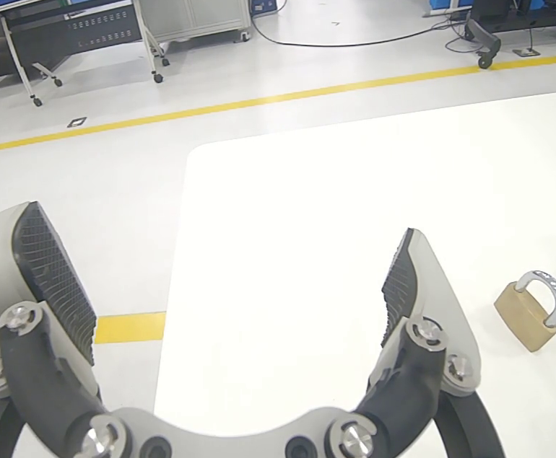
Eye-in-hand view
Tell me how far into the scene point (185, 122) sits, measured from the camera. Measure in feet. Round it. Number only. 7
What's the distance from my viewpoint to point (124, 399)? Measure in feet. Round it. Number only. 3
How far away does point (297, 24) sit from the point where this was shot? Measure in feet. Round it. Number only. 10
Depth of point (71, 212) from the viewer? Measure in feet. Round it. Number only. 5
